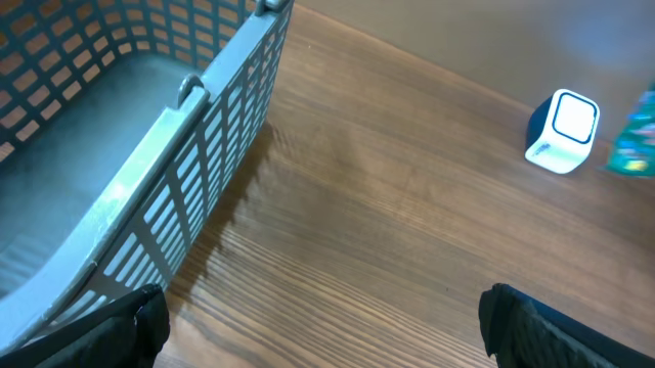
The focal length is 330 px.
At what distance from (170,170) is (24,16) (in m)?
0.313

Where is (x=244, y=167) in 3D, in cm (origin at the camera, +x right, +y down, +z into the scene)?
(-12.2, -2.5, 47.8)

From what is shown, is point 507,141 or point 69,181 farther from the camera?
point 507,141

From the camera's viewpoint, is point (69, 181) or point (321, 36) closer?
point (69, 181)

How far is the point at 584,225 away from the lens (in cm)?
56.3

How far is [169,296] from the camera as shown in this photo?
0.377 metres

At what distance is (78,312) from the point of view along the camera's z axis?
0.166m

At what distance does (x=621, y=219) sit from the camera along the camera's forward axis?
0.588 meters

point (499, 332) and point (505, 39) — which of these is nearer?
point (499, 332)

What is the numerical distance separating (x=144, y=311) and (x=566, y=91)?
0.721 meters

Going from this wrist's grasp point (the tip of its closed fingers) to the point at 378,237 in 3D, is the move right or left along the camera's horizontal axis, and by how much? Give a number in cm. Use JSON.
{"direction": "right", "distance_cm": 7.0}

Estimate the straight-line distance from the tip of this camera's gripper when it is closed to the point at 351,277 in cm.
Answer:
35.0

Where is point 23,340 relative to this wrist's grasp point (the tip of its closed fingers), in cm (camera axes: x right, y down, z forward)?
(-12.4, 3.0, 4.0)

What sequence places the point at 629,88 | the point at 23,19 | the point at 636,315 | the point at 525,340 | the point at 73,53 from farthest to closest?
the point at 629,88, the point at 636,315, the point at 73,53, the point at 23,19, the point at 525,340

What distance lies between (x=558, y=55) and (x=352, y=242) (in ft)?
1.693

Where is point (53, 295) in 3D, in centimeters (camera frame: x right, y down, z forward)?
(-12.1, 4.9, 14.4)

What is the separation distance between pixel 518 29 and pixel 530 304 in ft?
2.168

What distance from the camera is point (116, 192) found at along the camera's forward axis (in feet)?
0.552

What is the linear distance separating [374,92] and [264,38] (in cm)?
37.1

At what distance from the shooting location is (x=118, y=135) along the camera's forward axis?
443 mm

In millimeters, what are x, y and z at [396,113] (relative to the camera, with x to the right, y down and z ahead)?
(121, -127, 596)

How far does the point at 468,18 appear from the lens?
60.3 cm

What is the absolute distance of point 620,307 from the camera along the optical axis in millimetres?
497

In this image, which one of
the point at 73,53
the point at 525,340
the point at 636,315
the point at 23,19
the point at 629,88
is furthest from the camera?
the point at 629,88

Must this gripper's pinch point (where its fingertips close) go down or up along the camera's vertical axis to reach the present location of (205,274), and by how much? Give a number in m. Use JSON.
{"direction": "down", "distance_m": 0.074}

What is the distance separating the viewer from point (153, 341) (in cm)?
8.9

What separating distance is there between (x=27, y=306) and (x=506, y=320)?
0.184 m
